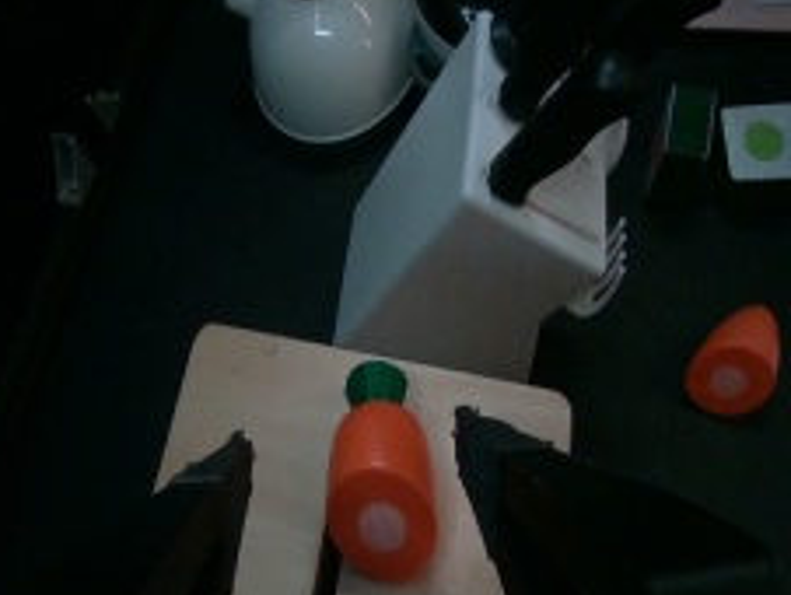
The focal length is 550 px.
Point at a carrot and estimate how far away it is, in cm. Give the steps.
Location: (383, 516)
Edges: (330, 470), (428, 470)
Size in pixels = 428 - 330 = 98 px
Actual size ≈ 2.8 cm
Depth = focal length · actual size / size in pixels = 550 · 2.8 / 98 = 15.7 cm
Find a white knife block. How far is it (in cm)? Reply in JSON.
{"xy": [442, 271], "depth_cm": 22.0}
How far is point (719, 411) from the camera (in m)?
0.272
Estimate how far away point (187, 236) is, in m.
0.367
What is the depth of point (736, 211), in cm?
30.5
